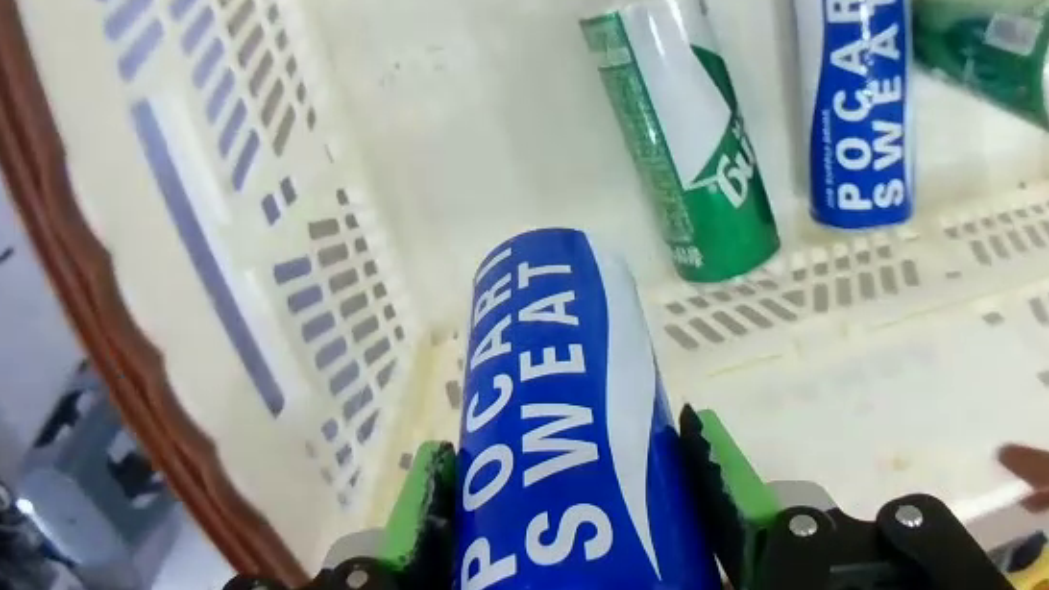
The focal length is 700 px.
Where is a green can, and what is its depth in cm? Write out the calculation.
Location: (684, 122)
Edges: (628, 152), (740, 110)
Apparent size = √((740 − 628)² + (152 − 110)²) = 120 px
Real size ≈ 5.0 cm
Depth = focal length × real size ÷ apparent size = 700 × 5.0 ÷ 120 = 29.2 cm
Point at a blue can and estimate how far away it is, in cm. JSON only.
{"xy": [852, 81], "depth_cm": 27.1}
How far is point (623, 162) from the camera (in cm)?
33.1
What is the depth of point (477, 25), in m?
0.298
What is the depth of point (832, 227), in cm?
31.1
